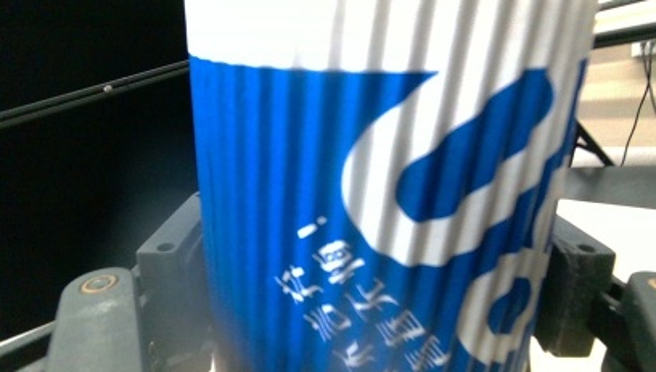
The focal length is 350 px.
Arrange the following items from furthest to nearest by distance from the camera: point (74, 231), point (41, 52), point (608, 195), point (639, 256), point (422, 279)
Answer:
1. point (74, 231)
2. point (41, 52)
3. point (608, 195)
4. point (639, 256)
5. point (422, 279)

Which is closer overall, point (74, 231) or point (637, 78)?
point (74, 231)

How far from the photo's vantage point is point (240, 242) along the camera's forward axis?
5.5 cm

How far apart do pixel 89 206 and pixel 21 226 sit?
17.0 cm

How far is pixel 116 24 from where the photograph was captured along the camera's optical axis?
1076 mm

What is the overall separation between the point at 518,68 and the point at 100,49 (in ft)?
4.305

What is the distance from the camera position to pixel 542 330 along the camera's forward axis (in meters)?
0.077

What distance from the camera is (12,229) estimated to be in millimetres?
984

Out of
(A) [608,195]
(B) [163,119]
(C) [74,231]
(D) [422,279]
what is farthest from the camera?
(B) [163,119]

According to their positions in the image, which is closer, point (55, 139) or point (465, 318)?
point (465, 318)

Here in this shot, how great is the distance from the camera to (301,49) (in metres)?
0.042

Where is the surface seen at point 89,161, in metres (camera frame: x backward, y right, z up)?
(-1.077, -0.748, 0.075)

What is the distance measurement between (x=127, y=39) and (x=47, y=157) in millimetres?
436

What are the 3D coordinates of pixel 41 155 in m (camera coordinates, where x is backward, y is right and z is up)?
(-1.002, -0.838, 0.089)

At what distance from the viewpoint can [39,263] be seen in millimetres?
1030

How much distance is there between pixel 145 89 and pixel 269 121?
1.294m

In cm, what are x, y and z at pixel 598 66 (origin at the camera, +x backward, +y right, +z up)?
(-128.6, 99.9, 43.9)

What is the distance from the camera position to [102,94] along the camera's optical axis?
1070mm

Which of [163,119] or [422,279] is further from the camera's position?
[163,119]

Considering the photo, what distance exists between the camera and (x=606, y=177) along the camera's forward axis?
891 millimetres

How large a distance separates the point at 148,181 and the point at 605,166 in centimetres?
139.0

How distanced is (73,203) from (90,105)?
308 millimetres

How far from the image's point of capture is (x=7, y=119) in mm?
944
